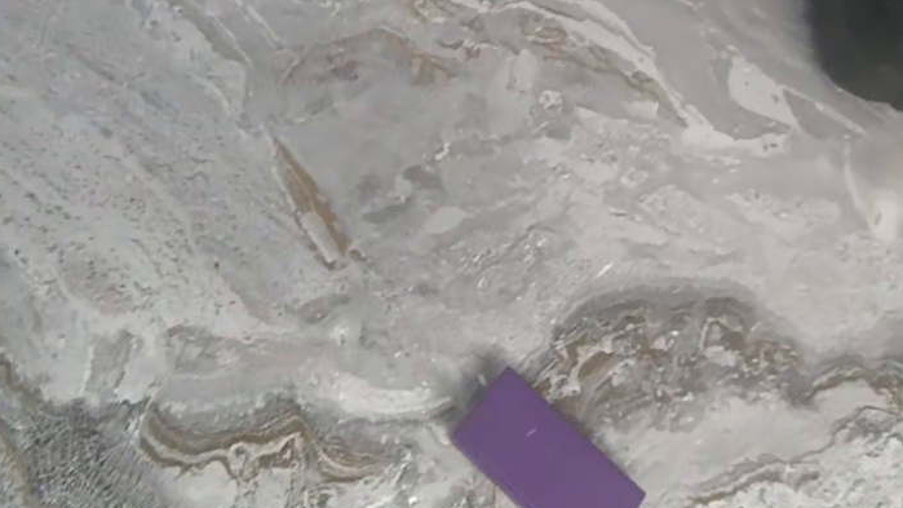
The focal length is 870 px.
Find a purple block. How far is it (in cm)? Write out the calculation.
Position in the image: (513, 434)
Endpoints: (518, 503), (582, 435)
Apparent size = sqrt((582 - 518)**2 + (503 - 435)**2) = 93 px
Real size ~ 2.9 cm
Depth = focal length * real size / apparent size = 870 * 2.9 / 93 = 27.1 cm
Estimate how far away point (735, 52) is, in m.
0.361
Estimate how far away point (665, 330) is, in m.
0.318
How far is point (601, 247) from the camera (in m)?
0.325
